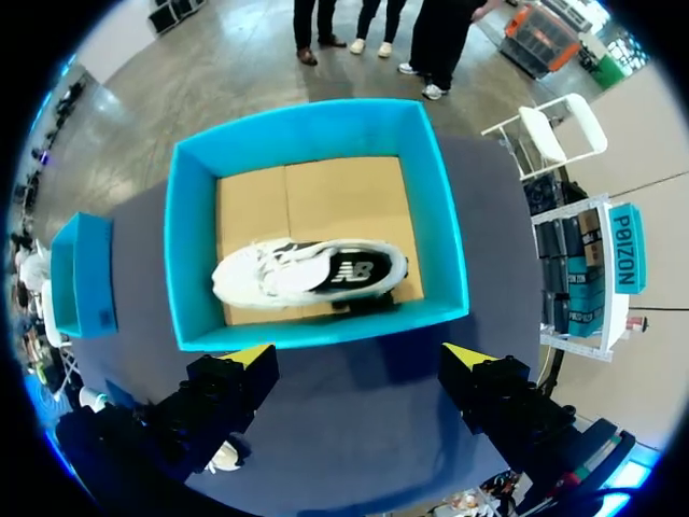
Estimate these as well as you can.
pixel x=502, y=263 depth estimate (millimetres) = 406
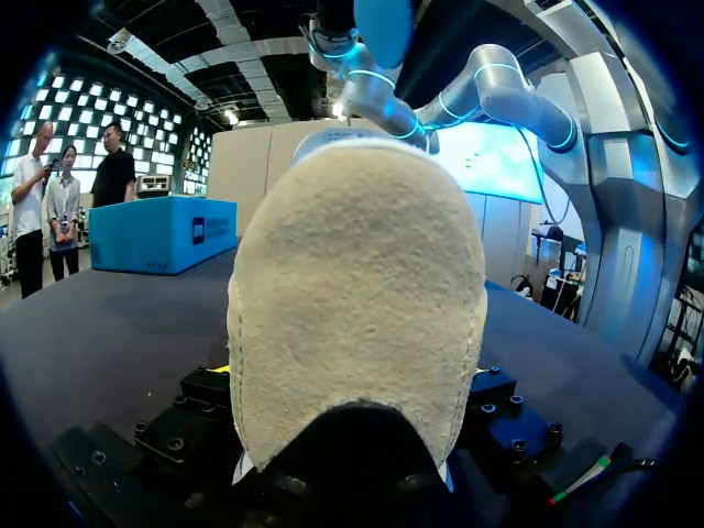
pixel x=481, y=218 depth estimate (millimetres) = 2229
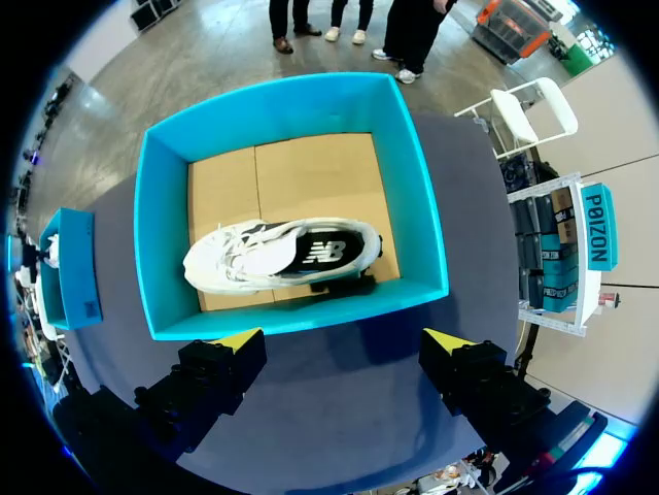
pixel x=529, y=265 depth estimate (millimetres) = 961
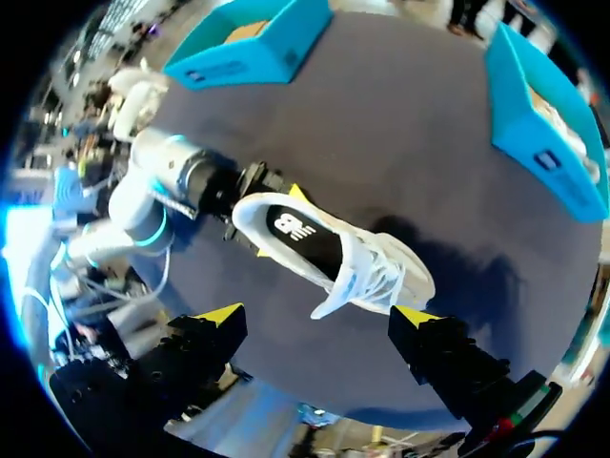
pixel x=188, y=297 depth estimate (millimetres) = 408
